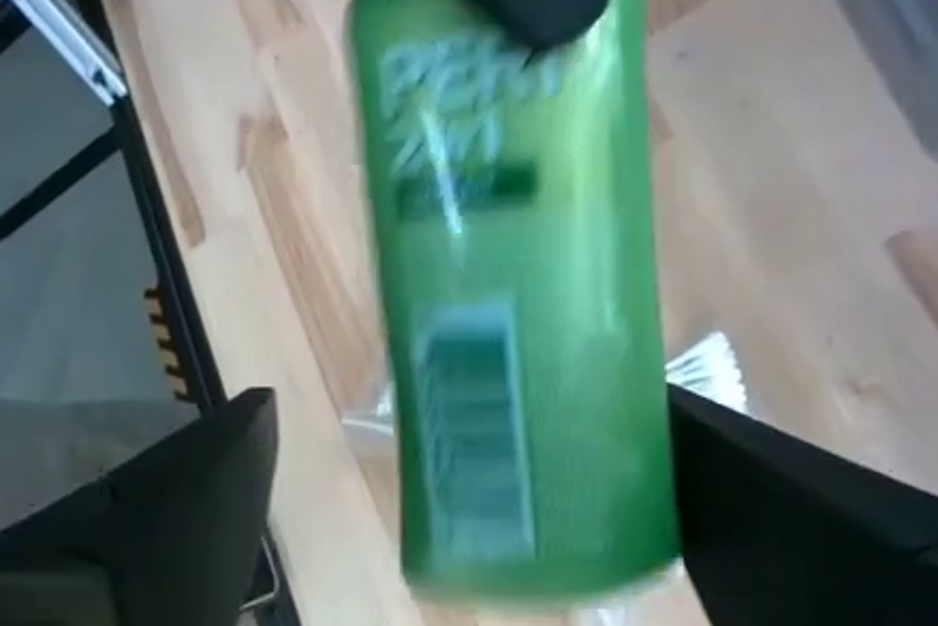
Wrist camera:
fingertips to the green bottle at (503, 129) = 4.8 cm
